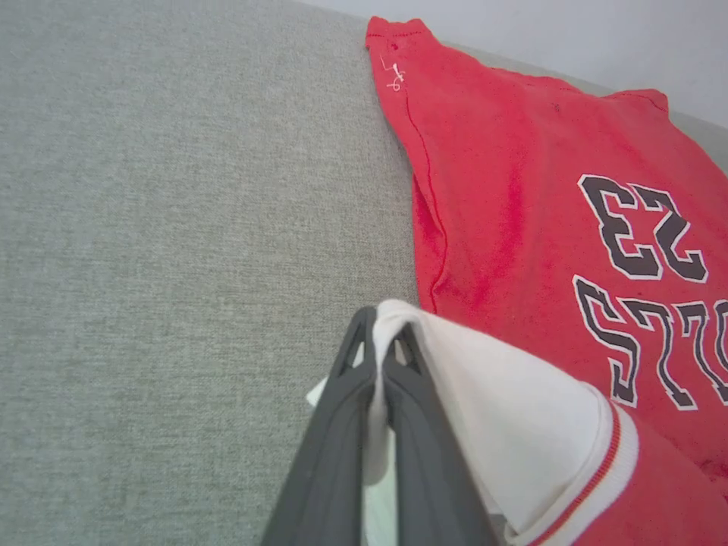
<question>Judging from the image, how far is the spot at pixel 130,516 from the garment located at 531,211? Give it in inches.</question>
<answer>9 in</answer>
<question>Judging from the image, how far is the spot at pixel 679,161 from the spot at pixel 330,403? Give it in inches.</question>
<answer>15 in</answer>
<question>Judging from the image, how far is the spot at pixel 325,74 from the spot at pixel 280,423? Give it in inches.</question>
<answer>8 in</answer>
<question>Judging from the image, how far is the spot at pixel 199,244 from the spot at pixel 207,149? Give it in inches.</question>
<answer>2 in</answer>
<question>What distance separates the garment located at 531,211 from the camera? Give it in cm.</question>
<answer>20 cm</answer>
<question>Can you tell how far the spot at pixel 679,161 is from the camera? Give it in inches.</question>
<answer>12 in</answer>
